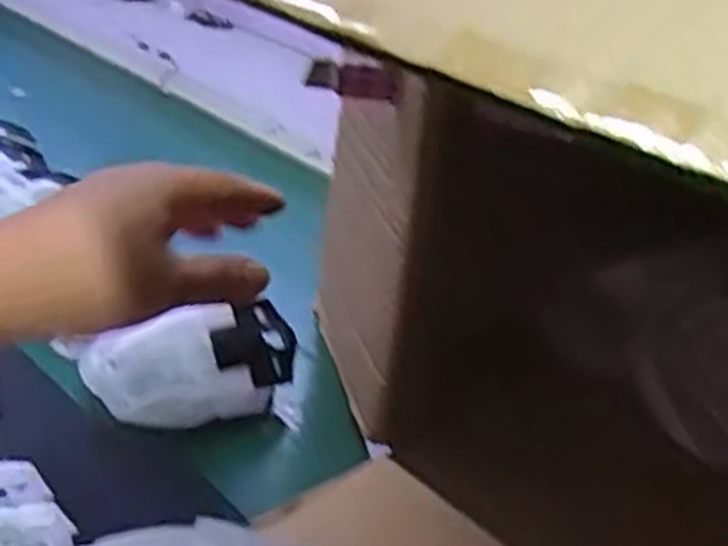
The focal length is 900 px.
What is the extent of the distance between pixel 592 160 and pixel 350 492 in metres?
0.220

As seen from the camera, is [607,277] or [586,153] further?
[607,277]

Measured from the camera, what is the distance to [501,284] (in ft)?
1.643

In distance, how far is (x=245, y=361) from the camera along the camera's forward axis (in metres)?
0.528

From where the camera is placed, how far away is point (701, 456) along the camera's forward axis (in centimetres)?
50.8

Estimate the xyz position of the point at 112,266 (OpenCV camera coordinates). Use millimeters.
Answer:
(-90, -2, 322)

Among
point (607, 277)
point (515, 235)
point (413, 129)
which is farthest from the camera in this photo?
point (607, 277)

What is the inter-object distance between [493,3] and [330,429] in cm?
27.5

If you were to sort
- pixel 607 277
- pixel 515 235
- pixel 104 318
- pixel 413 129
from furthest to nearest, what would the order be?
pixel 607 277 > pixel 515 235 > pixel 413 129 > pixel 104 318

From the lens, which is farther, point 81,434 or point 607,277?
point 607,277

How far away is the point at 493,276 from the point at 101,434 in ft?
0.749

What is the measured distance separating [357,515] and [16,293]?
24.1cm

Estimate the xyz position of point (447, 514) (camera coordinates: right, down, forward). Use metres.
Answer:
(0.044, 0.128, 0.476)

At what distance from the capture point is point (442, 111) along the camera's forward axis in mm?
429

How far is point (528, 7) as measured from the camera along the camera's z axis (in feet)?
1.588

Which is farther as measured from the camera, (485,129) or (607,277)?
(607,277)

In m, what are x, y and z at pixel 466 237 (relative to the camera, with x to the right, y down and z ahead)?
(0.055, -0.019, 0.477)

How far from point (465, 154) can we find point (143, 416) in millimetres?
232

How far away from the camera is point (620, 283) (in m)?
0.547

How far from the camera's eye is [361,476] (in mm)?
489

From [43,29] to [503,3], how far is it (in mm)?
933

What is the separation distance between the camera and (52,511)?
1.172 feet

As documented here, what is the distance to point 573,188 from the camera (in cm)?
48.6
